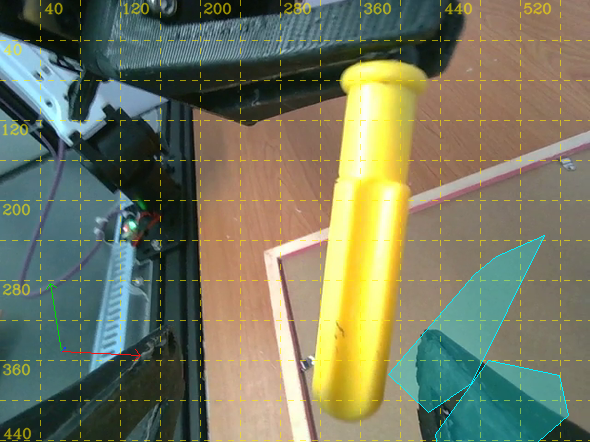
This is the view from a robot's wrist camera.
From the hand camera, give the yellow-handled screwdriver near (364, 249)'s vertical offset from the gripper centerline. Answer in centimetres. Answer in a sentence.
Go 3.0 centimeters up.
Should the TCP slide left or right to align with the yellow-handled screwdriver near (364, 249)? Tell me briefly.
Right, no doubt.
